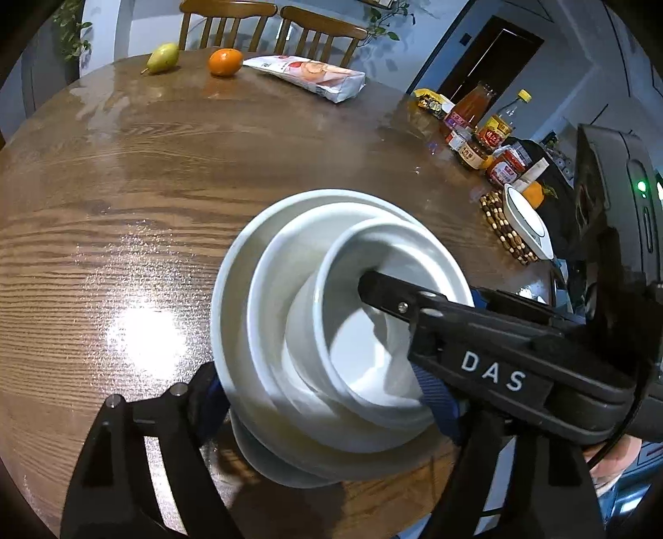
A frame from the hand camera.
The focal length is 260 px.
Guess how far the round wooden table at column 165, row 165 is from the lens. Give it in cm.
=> 18.5 cm
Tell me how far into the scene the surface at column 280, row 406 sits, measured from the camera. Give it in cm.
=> 8.2 cm
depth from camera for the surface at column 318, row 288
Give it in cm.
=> 9.0 cm
